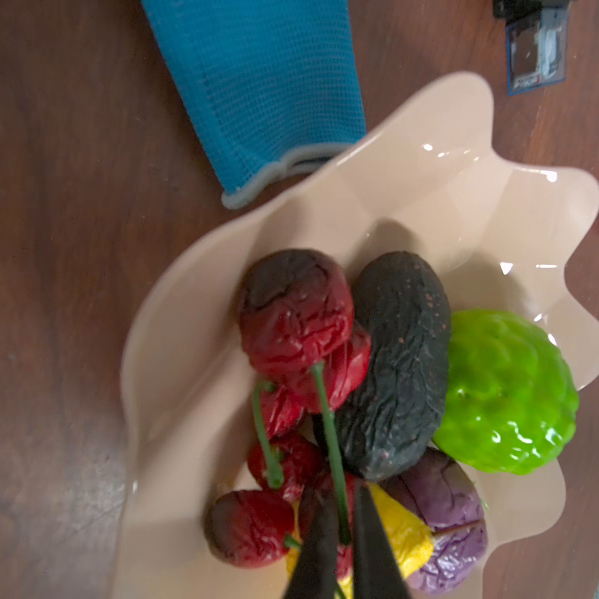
Prompt: From fingertips to the green knobbly ball at pixel (x=508, y=395), what's the distance? Give it in cm. Digits only.
Response: 8.8

Prompt: Which way should I jog the tool to line it up with the peach-pink fruit bowl at pixel (x=446, y=197), left or right?
Response: right

Prompt: How far off is the dark avocado at pixel (x=398, y=363) from the hand's fingertips? Give it in cm. Digits only.
Response: 4.9

Prompt: how far till the fingertips are even with the peach-pink fruit bowl at pixel (x=446, y=197)
Give it in cm. Digits only.
Response: 8.5

